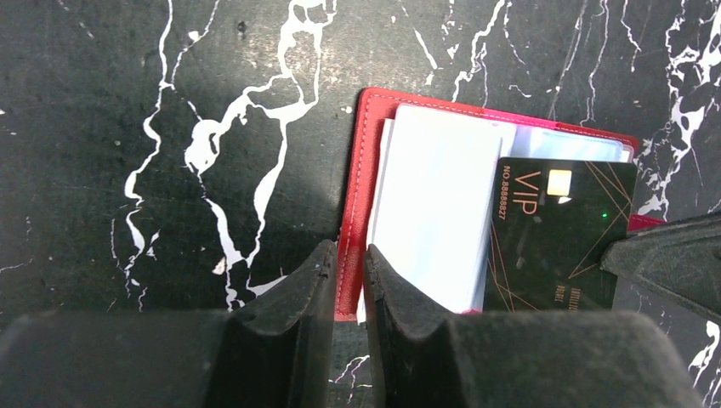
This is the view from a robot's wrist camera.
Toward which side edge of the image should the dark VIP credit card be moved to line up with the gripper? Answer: Left
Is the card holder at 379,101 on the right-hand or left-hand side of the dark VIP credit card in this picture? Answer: Left
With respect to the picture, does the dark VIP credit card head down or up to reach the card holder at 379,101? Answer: Up
